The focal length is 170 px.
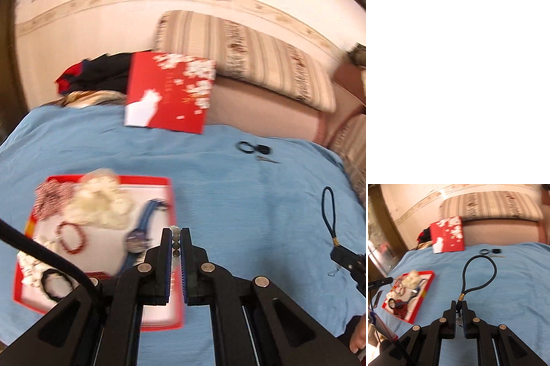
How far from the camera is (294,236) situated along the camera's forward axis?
30.8cm

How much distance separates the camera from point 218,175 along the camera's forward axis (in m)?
0.39

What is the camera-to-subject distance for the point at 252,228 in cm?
30.9

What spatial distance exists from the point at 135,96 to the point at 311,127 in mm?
696

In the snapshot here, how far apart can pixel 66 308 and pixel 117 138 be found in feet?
1.46

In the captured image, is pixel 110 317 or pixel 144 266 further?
pixel 144 266

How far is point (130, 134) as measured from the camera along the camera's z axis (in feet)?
1.48

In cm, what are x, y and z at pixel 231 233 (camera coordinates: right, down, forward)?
(8.9, 9.1, 29.7)

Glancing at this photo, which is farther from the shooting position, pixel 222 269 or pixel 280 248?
pixel 280 248

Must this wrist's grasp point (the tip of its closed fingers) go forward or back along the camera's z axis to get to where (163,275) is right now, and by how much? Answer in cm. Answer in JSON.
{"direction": "back", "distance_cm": 5.5}

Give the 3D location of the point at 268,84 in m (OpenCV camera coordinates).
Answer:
(0.284, -0.326, 0.454)

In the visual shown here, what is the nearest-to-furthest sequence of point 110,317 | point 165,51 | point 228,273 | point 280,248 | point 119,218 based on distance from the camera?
point 110,317 → point 228,273 → point 119,218 → point 280,248 → point 165,51

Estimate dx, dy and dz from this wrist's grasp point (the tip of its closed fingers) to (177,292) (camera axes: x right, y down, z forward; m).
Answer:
(-0.002, 0.114, 0.078)

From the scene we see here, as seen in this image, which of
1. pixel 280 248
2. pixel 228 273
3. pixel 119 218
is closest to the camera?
pixel 228 273

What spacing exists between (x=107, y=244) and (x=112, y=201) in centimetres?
7.0

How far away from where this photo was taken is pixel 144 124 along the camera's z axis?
1.563 ft

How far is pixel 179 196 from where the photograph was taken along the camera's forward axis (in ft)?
1.10

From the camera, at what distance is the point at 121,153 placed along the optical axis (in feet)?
1.27

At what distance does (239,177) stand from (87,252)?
0.35 meters

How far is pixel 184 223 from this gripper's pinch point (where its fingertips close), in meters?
0.17

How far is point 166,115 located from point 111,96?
0.24 meters

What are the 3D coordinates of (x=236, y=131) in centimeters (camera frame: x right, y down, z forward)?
(18.7, -18.0, 56.2)

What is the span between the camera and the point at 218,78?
1.613 feet

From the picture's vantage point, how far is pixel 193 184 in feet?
1.17

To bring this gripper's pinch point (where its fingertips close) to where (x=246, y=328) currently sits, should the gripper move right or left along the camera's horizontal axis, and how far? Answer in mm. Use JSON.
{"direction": "right", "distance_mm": 28}

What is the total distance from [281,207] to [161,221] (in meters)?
0.28

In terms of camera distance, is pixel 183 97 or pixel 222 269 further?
pixel 183 97
